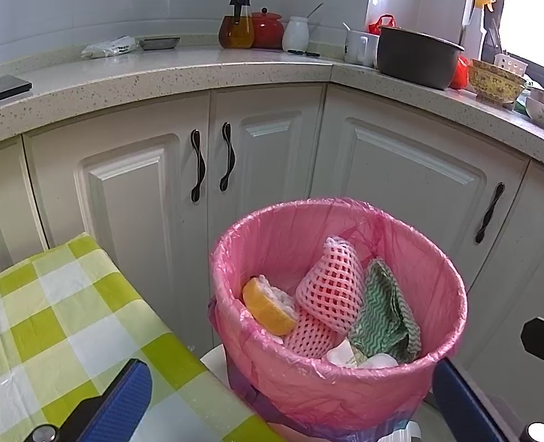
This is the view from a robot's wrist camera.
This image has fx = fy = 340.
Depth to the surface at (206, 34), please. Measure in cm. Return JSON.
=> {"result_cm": 104.6}
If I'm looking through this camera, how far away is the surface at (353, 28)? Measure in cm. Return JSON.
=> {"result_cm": 82.4}
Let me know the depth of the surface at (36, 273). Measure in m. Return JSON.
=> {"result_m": 0.352}
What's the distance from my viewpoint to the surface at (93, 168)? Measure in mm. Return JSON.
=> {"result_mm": 431}
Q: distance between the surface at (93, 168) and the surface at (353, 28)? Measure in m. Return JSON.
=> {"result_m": 0.764}
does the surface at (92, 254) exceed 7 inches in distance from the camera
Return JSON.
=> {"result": true}
